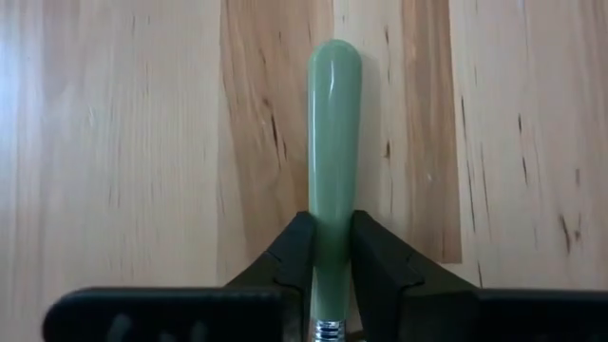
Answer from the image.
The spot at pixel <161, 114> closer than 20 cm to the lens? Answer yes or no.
yes
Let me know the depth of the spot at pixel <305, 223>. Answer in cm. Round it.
That's 9 cm.
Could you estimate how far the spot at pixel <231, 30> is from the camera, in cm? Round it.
Roughly 10 cm.
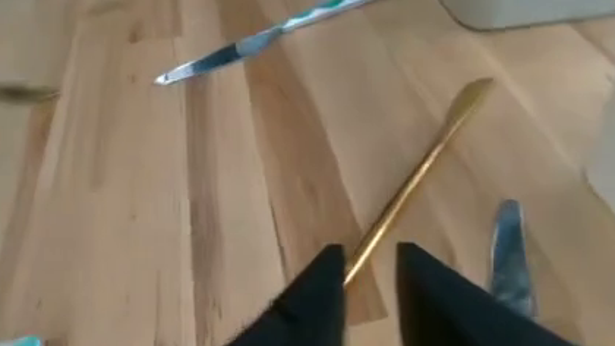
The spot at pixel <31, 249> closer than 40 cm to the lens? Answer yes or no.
yes
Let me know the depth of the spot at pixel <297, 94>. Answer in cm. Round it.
That's 34 cm.
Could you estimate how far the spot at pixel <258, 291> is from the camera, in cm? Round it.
Roughly 23 cm.
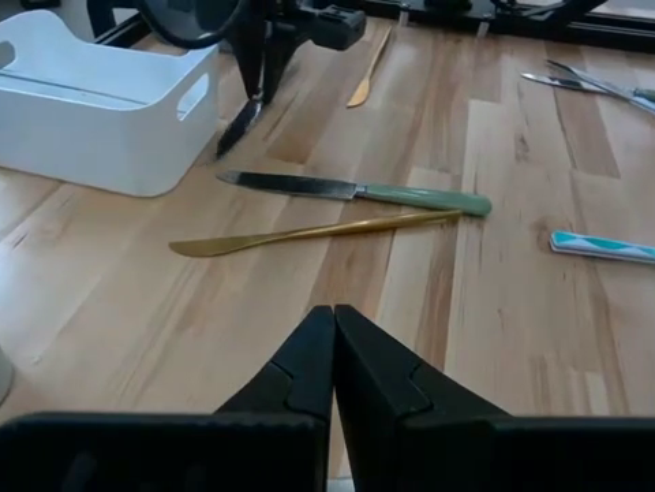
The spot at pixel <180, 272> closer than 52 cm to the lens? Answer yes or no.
yes
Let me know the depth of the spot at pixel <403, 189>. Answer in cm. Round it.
That's 35 cm.
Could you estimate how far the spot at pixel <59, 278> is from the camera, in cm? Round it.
Roughly 27 cm.
